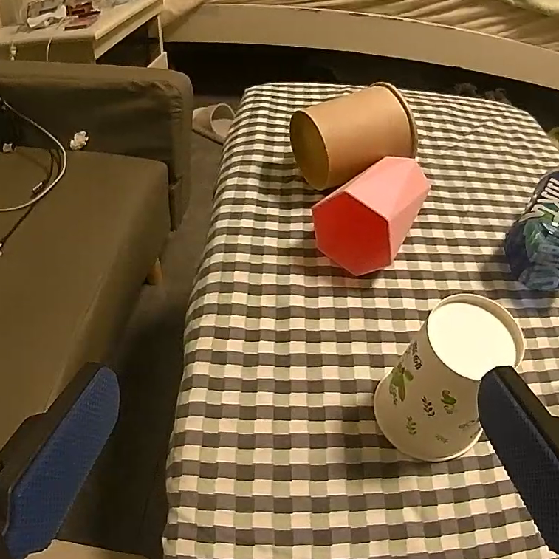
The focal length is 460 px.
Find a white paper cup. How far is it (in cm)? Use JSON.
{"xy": [426, 404], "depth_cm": 21.2}
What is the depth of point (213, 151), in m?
1.35
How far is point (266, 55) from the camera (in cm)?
161.3
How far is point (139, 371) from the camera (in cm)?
81.2
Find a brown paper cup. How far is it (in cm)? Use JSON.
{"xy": [344, 134], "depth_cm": 36.2}
